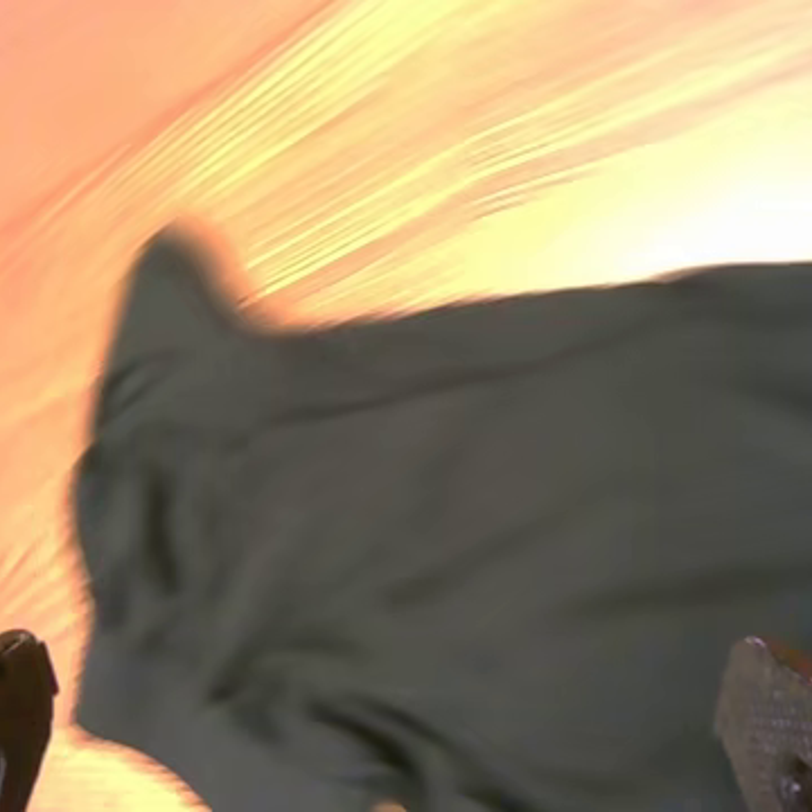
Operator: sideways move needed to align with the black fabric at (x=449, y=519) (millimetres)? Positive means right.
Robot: +28
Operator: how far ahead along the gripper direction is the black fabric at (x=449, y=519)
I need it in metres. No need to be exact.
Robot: 0.21
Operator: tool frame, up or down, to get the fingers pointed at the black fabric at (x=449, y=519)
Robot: down
